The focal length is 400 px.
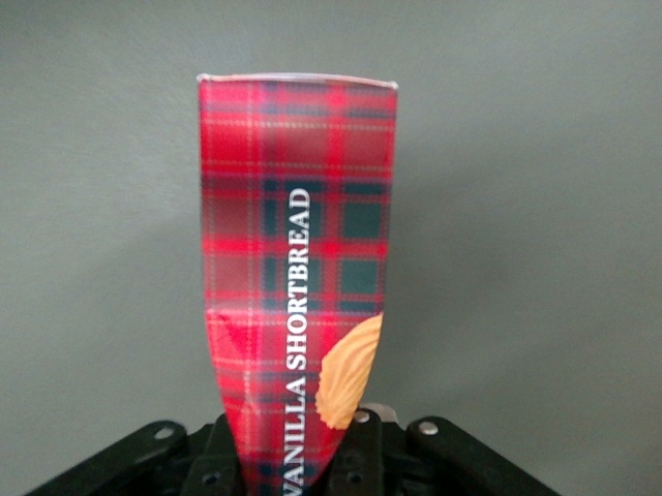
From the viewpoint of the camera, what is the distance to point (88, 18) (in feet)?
0.794

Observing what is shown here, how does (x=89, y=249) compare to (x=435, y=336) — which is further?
(x=435, y=336)

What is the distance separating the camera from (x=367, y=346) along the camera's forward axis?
9.7 centimetres

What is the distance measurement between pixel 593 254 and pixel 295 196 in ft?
1.005

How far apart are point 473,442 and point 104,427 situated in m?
0.301

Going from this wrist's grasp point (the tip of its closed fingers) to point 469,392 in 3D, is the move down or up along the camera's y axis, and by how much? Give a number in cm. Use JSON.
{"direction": "down", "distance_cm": 6.1}

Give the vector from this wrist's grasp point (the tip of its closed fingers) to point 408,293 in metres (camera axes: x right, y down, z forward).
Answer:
(0.068, -0.022, 0.138)

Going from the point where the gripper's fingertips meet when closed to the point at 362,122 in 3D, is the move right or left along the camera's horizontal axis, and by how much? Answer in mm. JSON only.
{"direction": "right", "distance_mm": 18}

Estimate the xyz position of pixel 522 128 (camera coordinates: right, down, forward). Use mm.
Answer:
(134, -89, 283)

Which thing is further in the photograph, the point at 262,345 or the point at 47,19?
the point at 47,19

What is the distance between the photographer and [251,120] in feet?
0.278

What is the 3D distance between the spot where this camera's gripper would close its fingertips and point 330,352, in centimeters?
7.5

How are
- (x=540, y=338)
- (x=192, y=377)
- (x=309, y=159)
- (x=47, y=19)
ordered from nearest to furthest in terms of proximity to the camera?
(x=309, y=159)
(x=47, y=19)
(x=192, y=377)
(x=540, y=338)

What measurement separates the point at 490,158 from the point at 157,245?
24.2 cm

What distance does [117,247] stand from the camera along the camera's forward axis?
27.3cm

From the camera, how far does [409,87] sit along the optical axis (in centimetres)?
26.9

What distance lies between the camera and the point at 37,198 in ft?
0.858

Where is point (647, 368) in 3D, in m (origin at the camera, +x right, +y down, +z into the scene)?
(0.266, 0.098, 0.339)

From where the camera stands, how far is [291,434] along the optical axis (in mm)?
97

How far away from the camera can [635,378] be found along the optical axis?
341mm

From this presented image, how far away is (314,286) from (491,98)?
0.244m

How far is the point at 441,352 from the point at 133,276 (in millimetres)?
236

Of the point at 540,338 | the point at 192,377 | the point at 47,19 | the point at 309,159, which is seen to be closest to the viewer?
the point at 309,159

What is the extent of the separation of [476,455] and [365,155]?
0.076 m

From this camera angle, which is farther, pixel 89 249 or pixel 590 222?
pixel 590 222

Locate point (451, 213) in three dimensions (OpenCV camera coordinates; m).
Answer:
(0.085, -0.029, 0.292)

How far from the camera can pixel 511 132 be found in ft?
0.928
